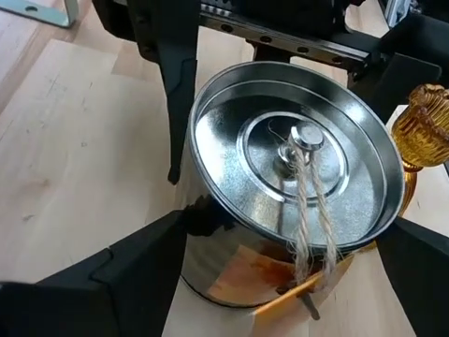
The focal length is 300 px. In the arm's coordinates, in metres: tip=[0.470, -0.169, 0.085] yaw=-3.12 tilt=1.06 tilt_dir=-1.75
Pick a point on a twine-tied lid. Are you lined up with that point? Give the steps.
Twine-tied lid: at (291, 159)
Going straight down, the gripper lands at: (284, 223)
Offset right in the image ≈ -0.004 m
Offset up in the image ≈ 0.017 m
Image right, in the arm's axes = (cos(yaw), sin(yaw)) = (cos(-3.12), sin(-3.12)) = (-1.000, -0.022)
Image up, in the arm's axes = (-sin(yaw), cos(yaw)) = (0.022, -1.000)
Move = offset right · image right + offset up · image up = -0.004 · (-1.000, -0.022) + 0.017 · (0.022, -1.000) = (0.004, -0.017) m
New position = tip + move = (0.470, -0.169) + (0.004, -0.017) = (0.474, -0.186) m
Distance to move = √(0.004² + (-0.017)²) = 0.017 m
Lined up (within 0.02 m)? 0.017 < 0.02, so yes
